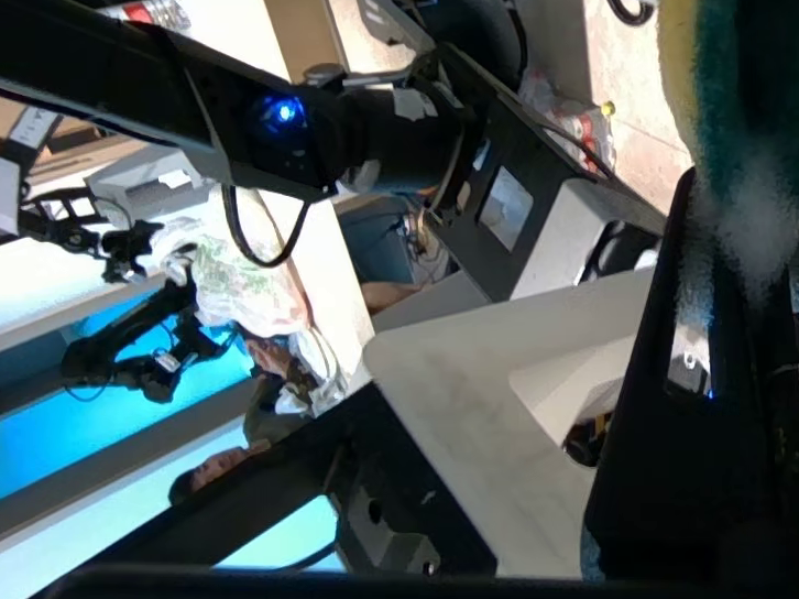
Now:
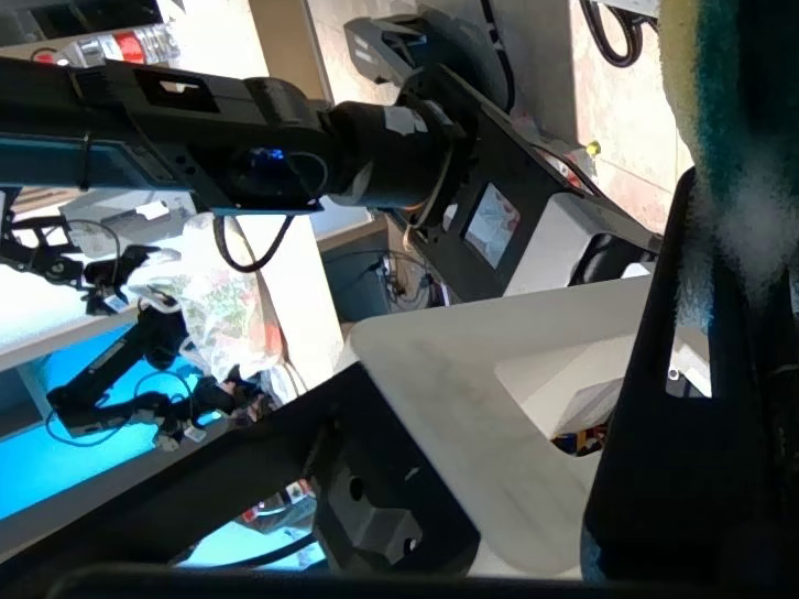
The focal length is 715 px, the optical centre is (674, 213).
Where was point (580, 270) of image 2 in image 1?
[595, 256]
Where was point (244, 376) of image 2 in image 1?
[272, 336]
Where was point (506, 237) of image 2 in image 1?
[521, 220]
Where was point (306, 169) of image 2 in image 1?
[319, 156]
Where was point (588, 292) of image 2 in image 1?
[598, 291]
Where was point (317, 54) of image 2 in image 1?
[328, 13]
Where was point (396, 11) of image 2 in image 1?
out of view
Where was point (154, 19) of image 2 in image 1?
out of view
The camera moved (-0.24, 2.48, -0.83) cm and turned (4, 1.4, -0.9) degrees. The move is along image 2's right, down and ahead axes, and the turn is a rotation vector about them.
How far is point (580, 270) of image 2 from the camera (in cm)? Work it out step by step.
Same point in image 1: (595, 256)
Lens distortion: small
With the camera's turn undone = (595, 256) rotated by (-4, -1.4, 0.9) degrees = (576, 305)
Parallax in y = 305 - 270 = 35 px
Pixels from centre = 305 - 213 = 92 px
Depth = (focal length × move down - pixels from centre × move ahead) / parallax = (715 × 2.48 - 92 × (-0.83)) / 35 = (1773.2 - (-76.36)) / 35 = 1849.56 / 35 = 52.8 cm
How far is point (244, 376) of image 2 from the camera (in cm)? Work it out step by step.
Same point in image 1: (272, 336)
Lens distortion: small
With the camera's turn undone = (272, 336) rotated by (-4, -1.4, 0.9) degrees = (240, 384)
Parallax in y = 384 - 376 = 8 px, too small to triangulate
Depth ≈ 168.7 cm
